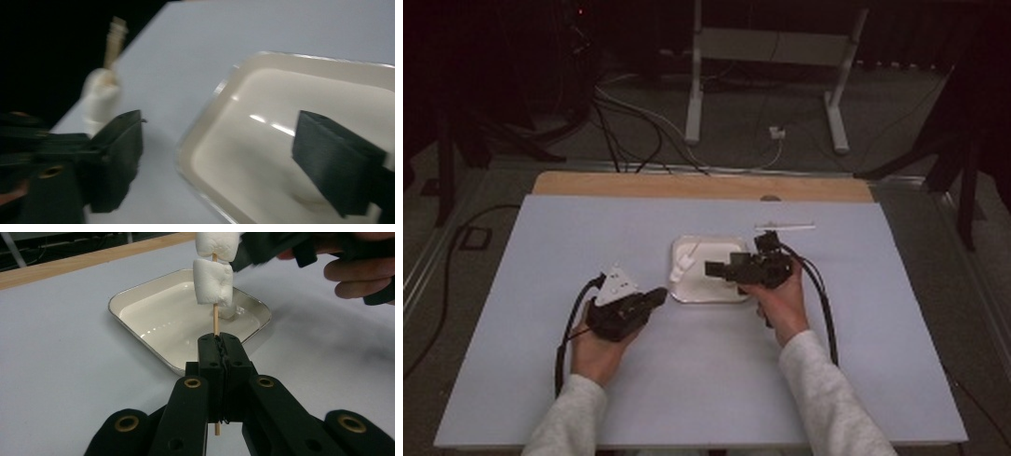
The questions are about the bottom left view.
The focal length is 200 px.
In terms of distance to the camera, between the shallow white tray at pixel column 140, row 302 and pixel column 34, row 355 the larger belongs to the shallow white tray at pixel column 140, row 302.
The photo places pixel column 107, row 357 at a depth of 198 mm.
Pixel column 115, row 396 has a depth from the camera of 171 mm.
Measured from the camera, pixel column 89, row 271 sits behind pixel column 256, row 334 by 80 mm.
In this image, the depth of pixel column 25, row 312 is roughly 231 mm.
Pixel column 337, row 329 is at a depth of 263 mm.
